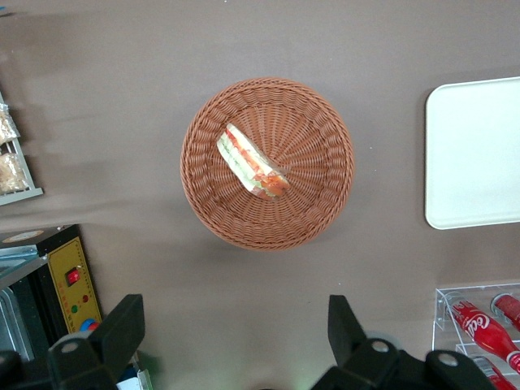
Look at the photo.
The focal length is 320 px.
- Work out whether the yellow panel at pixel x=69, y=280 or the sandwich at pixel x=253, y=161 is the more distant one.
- the yellow panel
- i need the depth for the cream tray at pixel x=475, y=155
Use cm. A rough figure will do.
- approx. 58 cm
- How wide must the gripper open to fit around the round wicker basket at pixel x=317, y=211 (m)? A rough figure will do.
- approx. 0.29 m
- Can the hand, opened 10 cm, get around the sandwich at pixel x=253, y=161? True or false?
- true
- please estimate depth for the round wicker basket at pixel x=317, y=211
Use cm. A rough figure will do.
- approx. 57 cm
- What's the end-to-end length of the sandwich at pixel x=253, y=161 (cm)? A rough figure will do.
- approx. 14 cm
